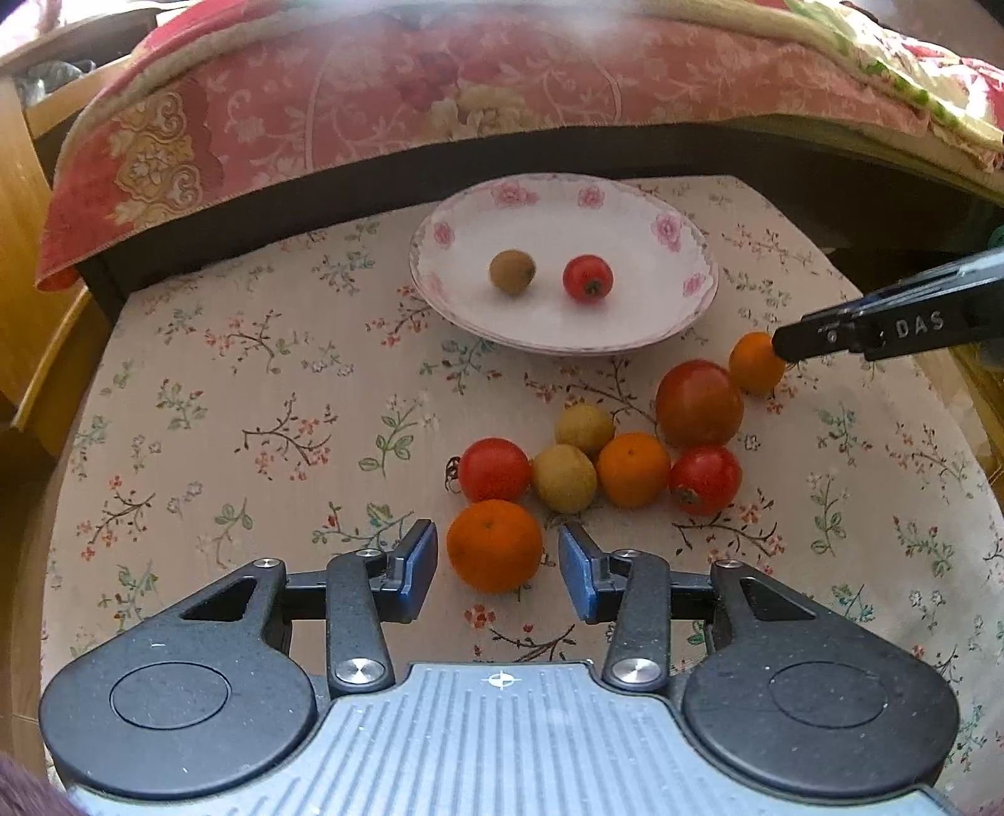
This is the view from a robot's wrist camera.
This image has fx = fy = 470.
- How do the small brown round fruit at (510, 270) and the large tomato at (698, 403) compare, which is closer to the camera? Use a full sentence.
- Depth-wise, of the small brown round fruit at (510, 270) and the large tomato at (698, 403), the nearer is the large tomato.
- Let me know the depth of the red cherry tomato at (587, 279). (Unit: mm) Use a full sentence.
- From the viewpoint of this photo, the red cherry tomato at (587, 279) is 247 millimeters away.
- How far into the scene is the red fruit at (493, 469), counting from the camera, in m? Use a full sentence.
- The distance from the camera to the red fruit at (493, 469) is 0.185 meters.
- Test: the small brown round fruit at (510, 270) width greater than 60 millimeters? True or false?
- False.
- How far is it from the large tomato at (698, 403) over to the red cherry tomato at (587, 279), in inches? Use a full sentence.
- The straight-line distance between the large tomato at (698, 403) and the red cherry tomato at (587, 279) is 3.9 inches.
